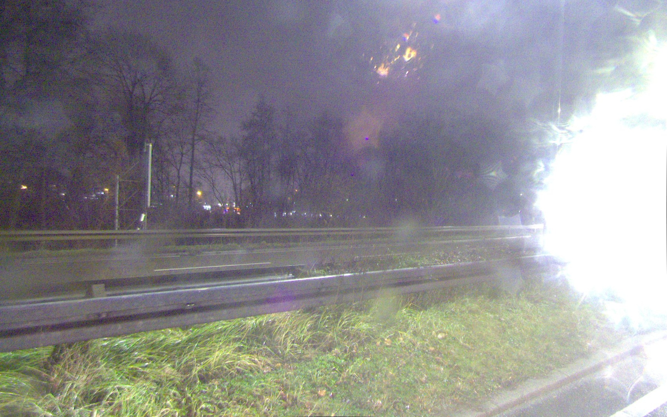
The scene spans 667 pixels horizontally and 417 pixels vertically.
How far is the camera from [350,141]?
50.6 metres

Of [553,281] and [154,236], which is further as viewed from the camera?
[154,236]

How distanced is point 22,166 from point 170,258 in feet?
41.0

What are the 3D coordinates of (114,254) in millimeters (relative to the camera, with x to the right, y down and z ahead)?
(-7177, 1349, 11069)

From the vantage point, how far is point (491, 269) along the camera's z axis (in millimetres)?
5009

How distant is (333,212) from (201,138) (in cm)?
2848

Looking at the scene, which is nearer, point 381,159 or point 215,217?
point 215,217

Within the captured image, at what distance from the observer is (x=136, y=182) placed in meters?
12.3

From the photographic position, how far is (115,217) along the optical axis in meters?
14.8

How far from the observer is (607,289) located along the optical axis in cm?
603

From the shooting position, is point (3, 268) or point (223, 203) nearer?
point (3, 268)

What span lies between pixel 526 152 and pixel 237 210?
32.3 meters

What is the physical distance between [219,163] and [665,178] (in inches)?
2669

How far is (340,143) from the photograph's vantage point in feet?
142

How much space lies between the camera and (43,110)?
17.0 metres

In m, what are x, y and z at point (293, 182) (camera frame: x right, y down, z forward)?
(-4.83, -3.13, 38.75)

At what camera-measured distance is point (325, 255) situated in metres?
4.10

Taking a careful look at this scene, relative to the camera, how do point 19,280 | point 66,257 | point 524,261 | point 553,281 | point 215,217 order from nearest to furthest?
1. point 524,261
2. point 553,281
3. point 19,280
4. point 66,257
5. point 215,217

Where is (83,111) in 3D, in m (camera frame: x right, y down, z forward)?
(-14.97, -5.71, 20.31)

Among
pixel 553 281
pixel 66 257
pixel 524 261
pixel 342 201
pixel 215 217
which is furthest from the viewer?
pixel 342 201

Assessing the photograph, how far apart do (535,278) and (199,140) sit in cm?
3614

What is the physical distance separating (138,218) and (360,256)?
10513mm

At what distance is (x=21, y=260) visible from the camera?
9.80 m
